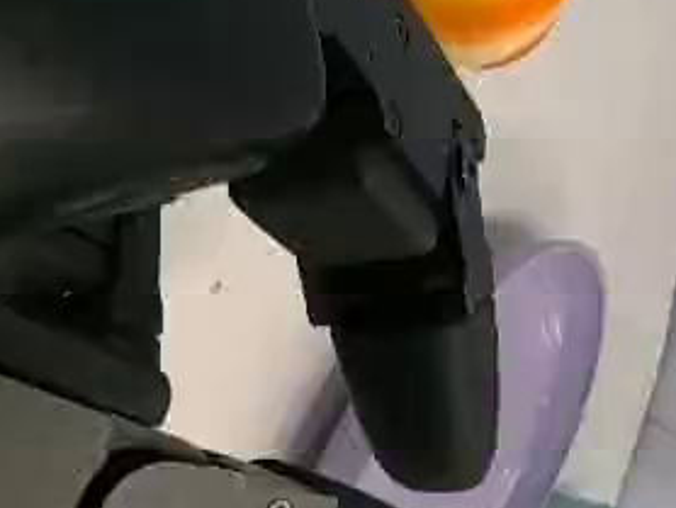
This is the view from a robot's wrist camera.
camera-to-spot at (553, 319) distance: 40.5 cm.
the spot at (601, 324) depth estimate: 40.9 cm.
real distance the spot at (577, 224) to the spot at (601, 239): 4.0 cm.
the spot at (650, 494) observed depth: 67.9 cm.
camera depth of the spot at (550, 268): 36.7 cm.
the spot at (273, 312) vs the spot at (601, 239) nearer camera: The spot at (273, 312).
